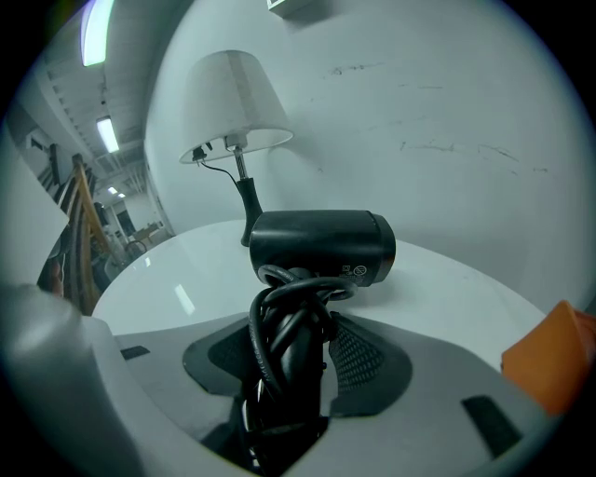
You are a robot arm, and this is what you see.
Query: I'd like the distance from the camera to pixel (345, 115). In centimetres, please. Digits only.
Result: 19.5
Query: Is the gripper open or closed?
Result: I can't tell for certain from this view whether the gripper is open or closed.
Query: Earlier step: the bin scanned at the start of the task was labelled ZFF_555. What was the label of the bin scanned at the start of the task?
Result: The bin was labelled ZFF_555.
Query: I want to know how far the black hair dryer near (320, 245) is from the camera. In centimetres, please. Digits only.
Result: 10.7
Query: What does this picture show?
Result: A wide-angle view from a gripper shows a black hair dryer with its cord wrapped around the handle, in front of a lamp on a white table against a scuffed white wall.
